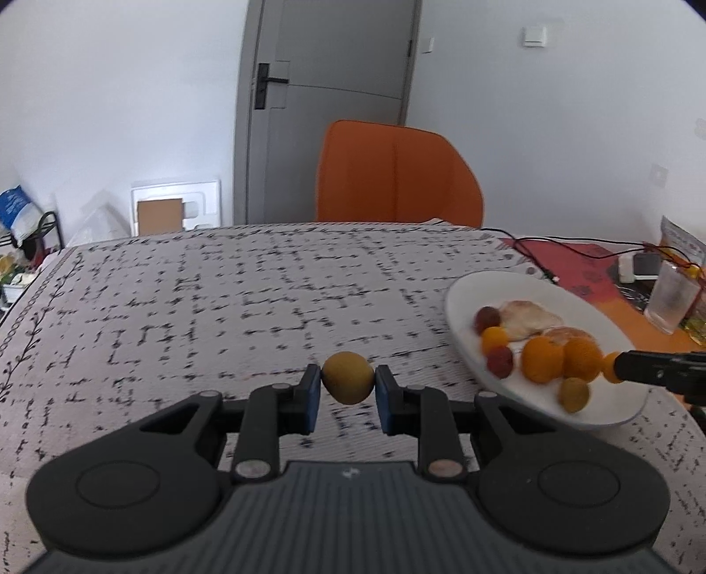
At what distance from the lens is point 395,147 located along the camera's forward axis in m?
0.746

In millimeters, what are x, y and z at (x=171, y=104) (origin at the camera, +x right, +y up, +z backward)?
(-814, 867, -1150)

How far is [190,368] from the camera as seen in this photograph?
0.655ft

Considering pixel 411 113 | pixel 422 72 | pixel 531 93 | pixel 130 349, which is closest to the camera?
pixel 130 349

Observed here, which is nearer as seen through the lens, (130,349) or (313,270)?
(130,349)

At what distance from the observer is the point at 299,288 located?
306 mm

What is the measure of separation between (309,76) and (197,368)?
154.1 centimetres

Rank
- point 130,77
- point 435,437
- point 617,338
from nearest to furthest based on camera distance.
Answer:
1. point 435,437
2. point 617,338
3. point 130,77

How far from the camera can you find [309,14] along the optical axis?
111.3cm

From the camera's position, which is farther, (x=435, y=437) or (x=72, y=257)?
(x=72, y=257)

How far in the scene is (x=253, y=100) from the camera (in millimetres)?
1271

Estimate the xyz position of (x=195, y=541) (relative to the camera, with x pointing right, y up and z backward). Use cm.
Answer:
(-2.5, -3.9, -3.7)

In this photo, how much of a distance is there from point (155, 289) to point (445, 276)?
30.9cm

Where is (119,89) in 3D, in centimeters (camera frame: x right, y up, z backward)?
(-105.7, 93.9, -100.0)

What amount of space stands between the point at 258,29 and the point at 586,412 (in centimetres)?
167.8

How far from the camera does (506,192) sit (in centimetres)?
103.4

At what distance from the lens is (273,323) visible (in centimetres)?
25.4

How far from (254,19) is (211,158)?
28.09 inches

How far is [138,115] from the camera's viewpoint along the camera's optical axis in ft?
3.641

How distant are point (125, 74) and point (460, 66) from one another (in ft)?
4.914

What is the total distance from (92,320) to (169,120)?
4.614 feet

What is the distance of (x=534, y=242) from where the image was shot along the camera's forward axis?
56.9 cm

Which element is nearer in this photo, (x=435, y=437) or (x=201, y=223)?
(x=435, y=437)
